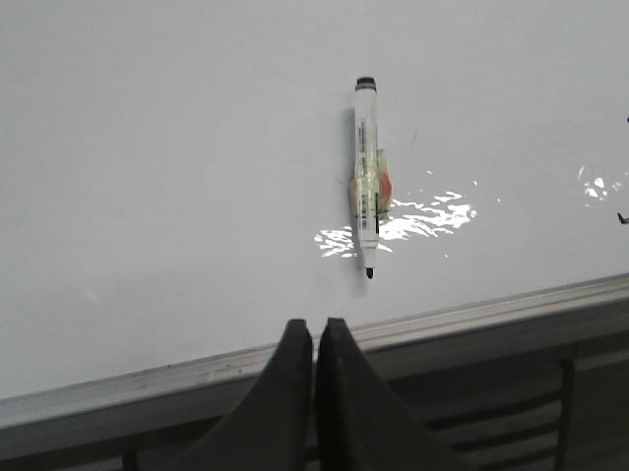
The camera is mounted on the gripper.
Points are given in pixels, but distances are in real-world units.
| pixel (72, 408) to pixel (184, 95) straight line | 22.3 cm |
| 3D distance between pixel (560, 307) and pixel (500, 20) | 21.4 cm |
| estimated depth of pixel (184, 95) | 34.0 cm |
